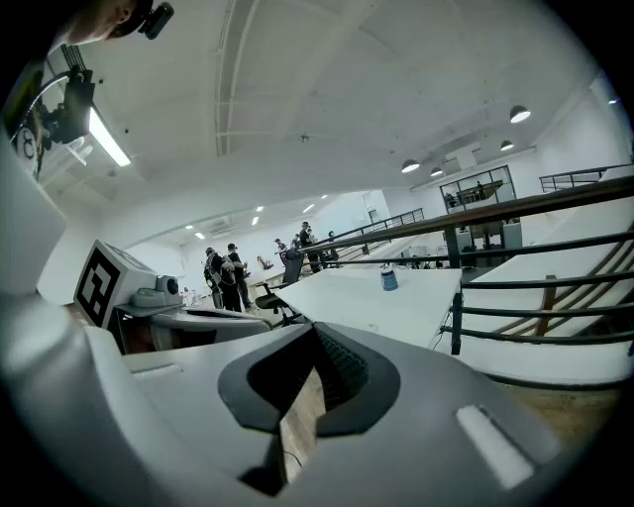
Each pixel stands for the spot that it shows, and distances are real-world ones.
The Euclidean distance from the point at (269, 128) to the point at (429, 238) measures 24ft.
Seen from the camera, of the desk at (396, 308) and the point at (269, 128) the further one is the point at (269, 128).
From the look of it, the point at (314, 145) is 10ft from the camera.
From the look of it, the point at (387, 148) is 12ft from the camera.
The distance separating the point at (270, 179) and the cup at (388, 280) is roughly 10ft.
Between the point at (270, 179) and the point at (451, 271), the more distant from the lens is the point at (270, 179).
